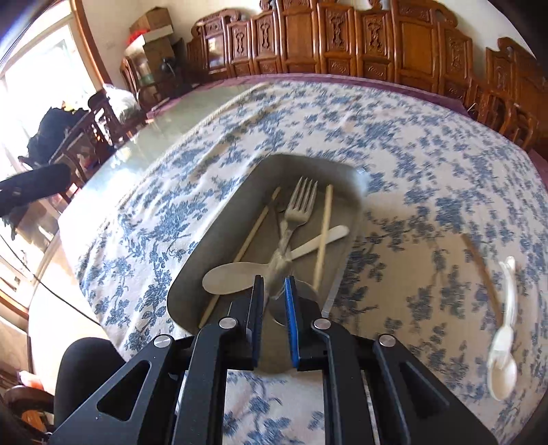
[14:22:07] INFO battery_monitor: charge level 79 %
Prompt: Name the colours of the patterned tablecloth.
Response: White and blue

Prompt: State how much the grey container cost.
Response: I can't tell the container's price from the photo.

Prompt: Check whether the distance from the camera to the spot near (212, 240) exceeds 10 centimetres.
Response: yes

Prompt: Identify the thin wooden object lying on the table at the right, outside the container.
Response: A chopstick

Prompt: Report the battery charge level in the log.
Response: 79 %

